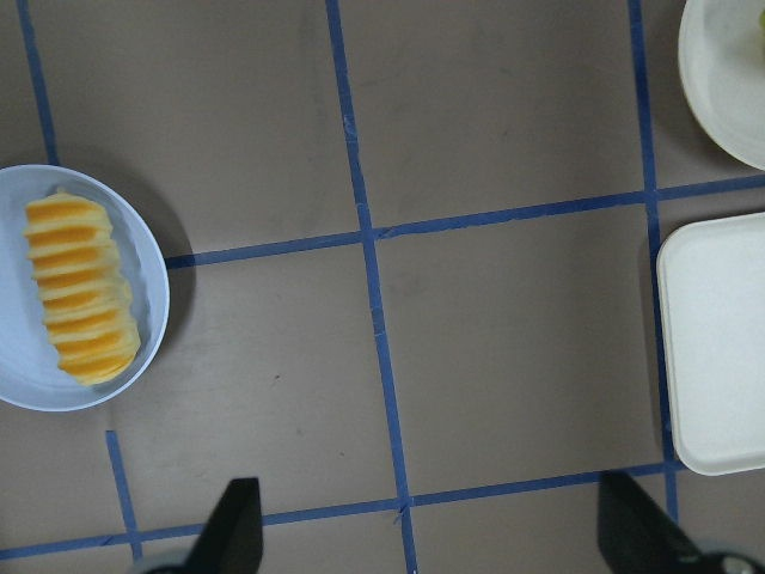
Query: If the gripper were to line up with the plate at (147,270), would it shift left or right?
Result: Left
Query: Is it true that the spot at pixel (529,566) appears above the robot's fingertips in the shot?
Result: No
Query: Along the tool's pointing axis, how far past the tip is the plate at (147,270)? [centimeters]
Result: 31.0cm
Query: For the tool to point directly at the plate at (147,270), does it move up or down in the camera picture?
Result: Up
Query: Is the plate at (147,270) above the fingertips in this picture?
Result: Yes
